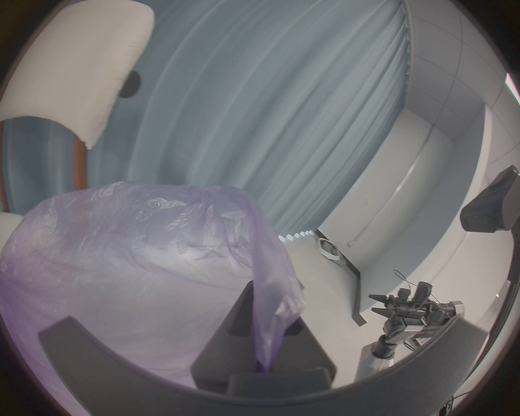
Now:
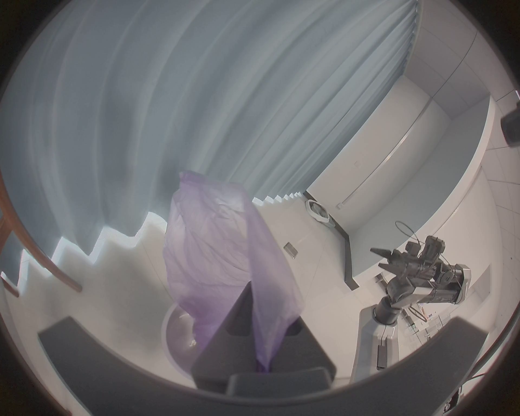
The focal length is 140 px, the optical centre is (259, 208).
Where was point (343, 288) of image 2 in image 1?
[350, 324]
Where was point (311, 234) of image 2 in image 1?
[320, 272]
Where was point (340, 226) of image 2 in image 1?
[352, 263]
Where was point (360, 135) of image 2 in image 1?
[367, 174]
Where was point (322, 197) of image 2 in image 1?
[333, 235]
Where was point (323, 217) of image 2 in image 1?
[334, 255]
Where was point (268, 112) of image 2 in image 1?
[276, 172]
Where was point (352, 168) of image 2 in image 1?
[361, 206]
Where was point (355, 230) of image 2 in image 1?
[367, 267]
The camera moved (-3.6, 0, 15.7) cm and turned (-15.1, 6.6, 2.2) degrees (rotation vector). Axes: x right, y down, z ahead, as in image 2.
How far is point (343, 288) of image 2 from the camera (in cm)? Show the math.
In image 1: (350, 324)
Lens distortion: too large to triangulate
Depth ≈ 105.7 cm
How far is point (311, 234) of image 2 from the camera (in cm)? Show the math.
In image 1: (320, 272)
Lens distortion: too large to triangulate
Depth ≈ 144.2 cm
